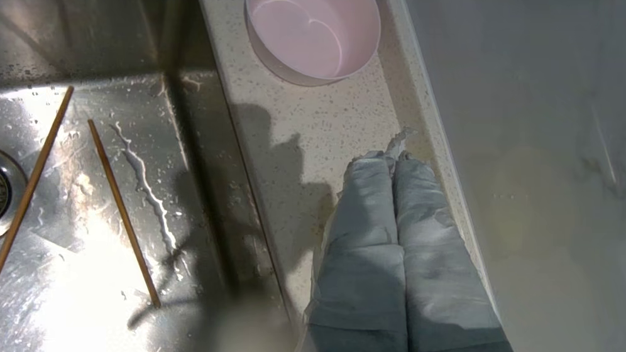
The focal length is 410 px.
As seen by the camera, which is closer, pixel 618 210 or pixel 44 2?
pixel 618 210

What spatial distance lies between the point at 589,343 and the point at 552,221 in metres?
0.095

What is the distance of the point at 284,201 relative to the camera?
0.354m

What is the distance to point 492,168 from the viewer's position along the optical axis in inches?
12.92

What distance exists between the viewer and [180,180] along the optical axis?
516 millimetres

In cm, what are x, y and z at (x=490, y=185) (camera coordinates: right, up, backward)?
(15.2, -0.8, -33.5)

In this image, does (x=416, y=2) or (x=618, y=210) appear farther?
(x=416, y=2)

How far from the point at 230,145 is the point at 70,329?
285 millimetres

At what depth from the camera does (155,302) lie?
1.589ft

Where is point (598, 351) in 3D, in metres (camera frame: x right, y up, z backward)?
(0.209, -0.129, -0.272)

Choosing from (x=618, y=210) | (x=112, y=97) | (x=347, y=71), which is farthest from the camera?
(x=112, y=97)

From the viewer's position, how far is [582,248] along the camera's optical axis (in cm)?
26.7

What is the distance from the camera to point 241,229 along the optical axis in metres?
0.417

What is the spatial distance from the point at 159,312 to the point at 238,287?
0.309ft

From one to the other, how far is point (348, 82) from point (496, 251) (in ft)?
0.682

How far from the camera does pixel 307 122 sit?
372 mm

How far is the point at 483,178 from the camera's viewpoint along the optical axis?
340 millimetres

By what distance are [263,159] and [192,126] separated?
0.602ft

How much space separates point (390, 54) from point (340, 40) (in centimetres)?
5.0

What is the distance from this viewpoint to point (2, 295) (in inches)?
17.62

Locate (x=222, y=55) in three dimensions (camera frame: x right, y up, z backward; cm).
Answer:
(-7.6, 10.3, -35.8)

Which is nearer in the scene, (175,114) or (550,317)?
(550,317)

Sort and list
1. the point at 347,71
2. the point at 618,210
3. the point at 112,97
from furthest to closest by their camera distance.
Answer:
1. the point at 112,97
2. the point at 347,71
3. the point at 618,210
